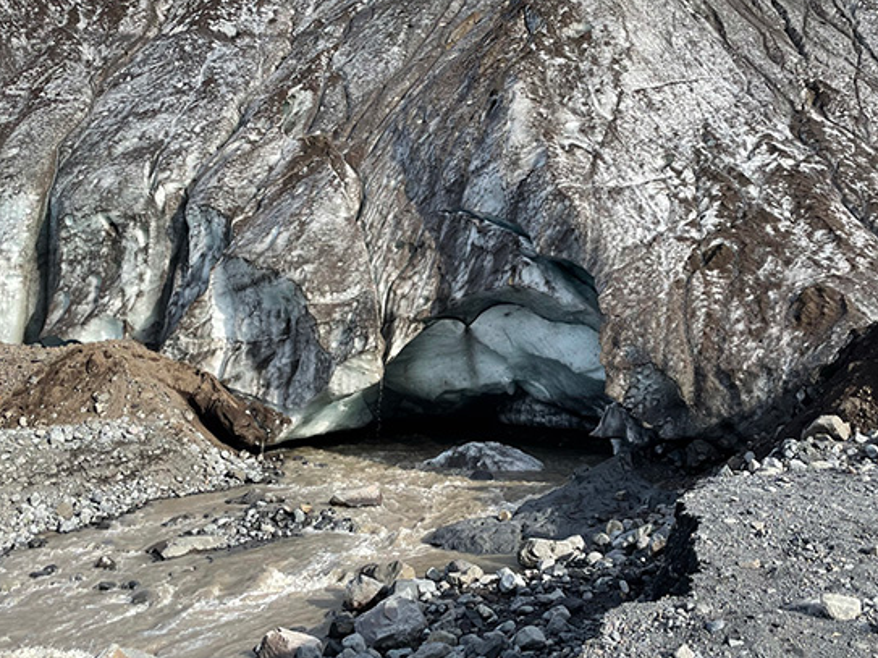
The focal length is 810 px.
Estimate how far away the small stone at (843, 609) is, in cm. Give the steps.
Opposite edges: (819, 600), (862, 610)
Physical span ≈ 29.0 cm
Span in pixels = sqrt((862 - 819)^2 + (610 - 600)^2) = 44 px
Distance = focal length * physical span / span in pixels = 810 * 29.0 / 44 = 533.9 cm
